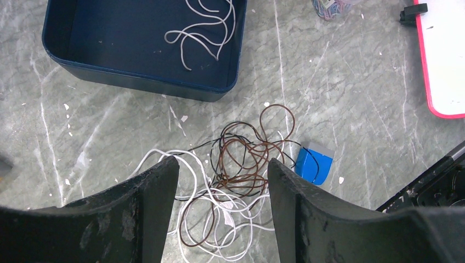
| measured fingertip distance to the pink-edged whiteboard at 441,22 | 0.424 metres |
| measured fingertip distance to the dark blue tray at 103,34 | 0.228 metres |
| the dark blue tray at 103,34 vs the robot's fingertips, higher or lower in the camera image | higher |
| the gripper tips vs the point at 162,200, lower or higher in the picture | higher |
